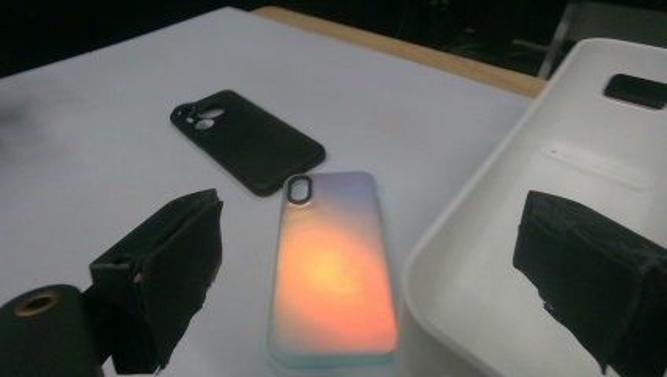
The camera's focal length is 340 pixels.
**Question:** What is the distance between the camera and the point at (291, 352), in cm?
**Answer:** 18.6 centimeters

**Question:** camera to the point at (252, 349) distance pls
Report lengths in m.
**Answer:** 0.189 meters

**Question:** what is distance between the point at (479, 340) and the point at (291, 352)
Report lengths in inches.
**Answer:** 4.1 inches

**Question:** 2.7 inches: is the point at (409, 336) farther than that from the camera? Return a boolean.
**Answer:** True

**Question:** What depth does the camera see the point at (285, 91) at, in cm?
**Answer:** 39.5 centimeters

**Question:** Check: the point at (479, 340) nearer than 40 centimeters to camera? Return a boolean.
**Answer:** True

